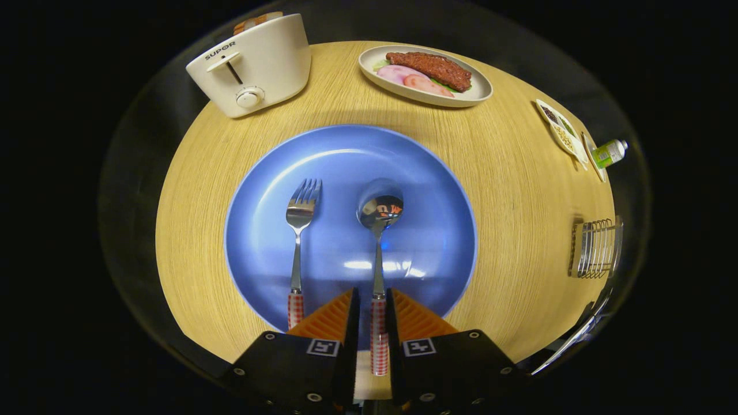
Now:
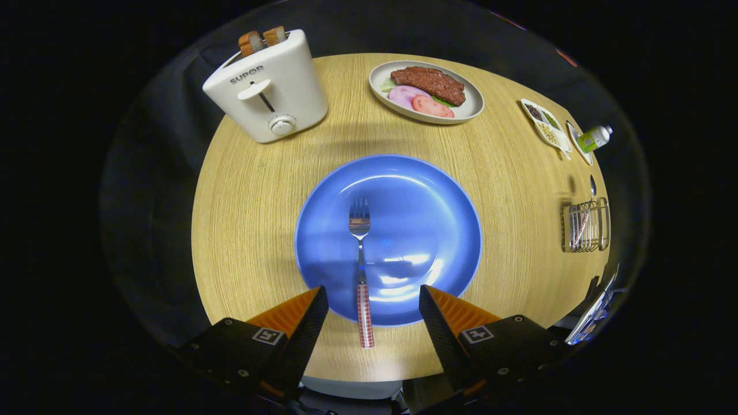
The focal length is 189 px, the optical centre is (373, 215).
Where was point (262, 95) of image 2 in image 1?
[230, 67]
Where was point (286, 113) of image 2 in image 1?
[254, 85]
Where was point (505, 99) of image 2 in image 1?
[518, 96]
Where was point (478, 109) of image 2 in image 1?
[485, 96]
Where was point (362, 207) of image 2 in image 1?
[312, 189]
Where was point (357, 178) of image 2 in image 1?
[313, 155]
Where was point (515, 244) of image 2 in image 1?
[517, 263]
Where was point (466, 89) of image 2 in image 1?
[473, 77]
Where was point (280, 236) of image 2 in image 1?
[223, 219]
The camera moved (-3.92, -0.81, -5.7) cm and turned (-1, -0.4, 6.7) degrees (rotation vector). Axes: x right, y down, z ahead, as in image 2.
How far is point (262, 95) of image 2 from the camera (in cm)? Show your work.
Same point in image 1: (230, 67)
Lens distortion: too large to triangulate
Depth ~ 12.9 cm
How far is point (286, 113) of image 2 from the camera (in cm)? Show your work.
Same point in image 1: (254, 85)
Lens distortion: too large to triangulate
Depth ~ 17.6 cm
